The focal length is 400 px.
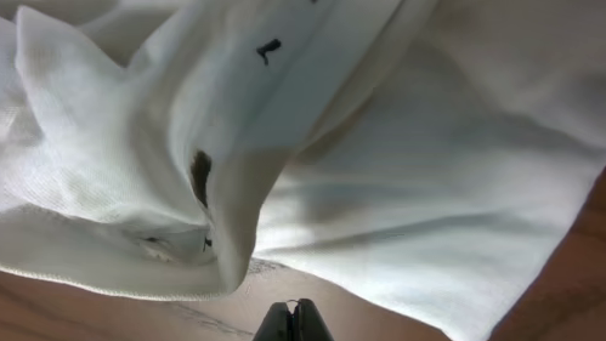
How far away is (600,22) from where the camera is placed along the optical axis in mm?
94

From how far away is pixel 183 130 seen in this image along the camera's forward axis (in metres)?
0.080

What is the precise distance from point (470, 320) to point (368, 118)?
0.227 feet

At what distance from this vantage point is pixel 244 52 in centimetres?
7.5

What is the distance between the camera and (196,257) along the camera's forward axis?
0.099 m

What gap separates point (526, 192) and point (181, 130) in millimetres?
88

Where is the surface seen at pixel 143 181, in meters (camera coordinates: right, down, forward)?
(-0.034, 0.002, 0.082)

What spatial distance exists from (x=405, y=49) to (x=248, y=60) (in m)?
0.040

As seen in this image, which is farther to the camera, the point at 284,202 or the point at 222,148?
the point at 284,202

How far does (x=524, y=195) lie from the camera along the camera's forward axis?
0.105 m

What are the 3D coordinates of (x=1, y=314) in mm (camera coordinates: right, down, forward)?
(-137, 66, 171)

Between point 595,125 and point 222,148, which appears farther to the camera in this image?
point 595,125

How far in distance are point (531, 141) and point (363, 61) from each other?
4.9 centimetres

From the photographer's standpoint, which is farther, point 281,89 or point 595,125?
point 595,125

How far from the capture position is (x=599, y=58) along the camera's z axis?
96mm

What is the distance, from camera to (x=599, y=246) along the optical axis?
0.135m

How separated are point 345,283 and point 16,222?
89 mm

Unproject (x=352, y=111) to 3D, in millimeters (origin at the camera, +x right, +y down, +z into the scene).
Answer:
(12, -14, 96)

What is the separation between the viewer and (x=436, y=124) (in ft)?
0.325

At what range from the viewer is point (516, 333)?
0.148 metres

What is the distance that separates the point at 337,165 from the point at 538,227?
0.193ft
